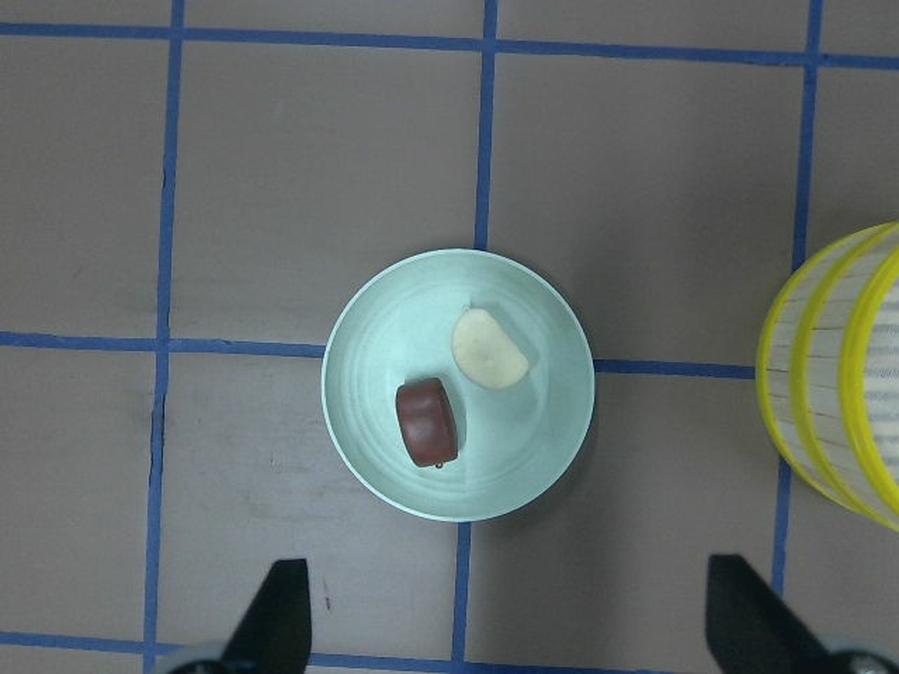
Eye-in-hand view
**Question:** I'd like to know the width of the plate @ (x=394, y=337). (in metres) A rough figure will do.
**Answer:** 0.20 m

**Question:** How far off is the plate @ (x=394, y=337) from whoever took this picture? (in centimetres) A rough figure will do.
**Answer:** 50 cm

